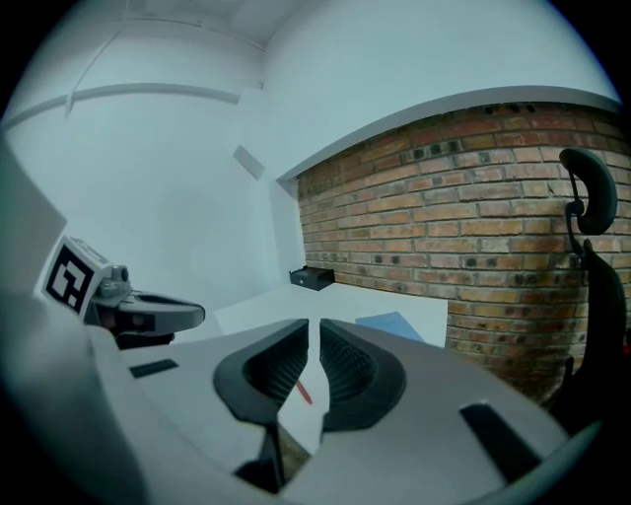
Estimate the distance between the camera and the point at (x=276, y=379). About 6.4 centimetres.
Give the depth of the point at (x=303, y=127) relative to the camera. About 63.6 centimetres from the camera.
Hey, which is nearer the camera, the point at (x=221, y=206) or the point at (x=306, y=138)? The point at (x=306, y=138), by the look of it.
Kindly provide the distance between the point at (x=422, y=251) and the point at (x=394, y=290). 21.1 centimetres
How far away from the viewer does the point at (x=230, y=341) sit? I'd say 6.1 centimetres.
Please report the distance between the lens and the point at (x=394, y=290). The point at (x=394, y=290) sits about 60.5 centimetres away.
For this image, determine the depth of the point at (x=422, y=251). Around 50.5 centimetres.
